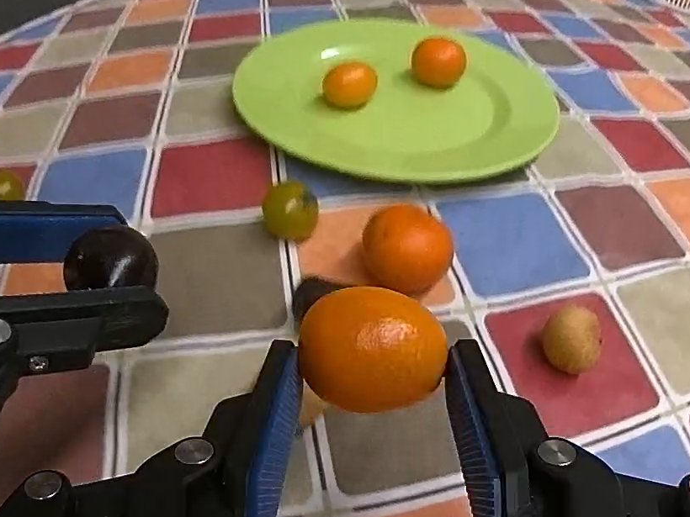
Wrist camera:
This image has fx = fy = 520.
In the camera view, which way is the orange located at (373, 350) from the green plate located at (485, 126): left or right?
Left
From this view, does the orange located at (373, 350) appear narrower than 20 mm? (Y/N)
N
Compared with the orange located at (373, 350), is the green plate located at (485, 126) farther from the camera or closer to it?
Farther
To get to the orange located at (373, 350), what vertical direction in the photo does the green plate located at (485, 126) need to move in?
Down
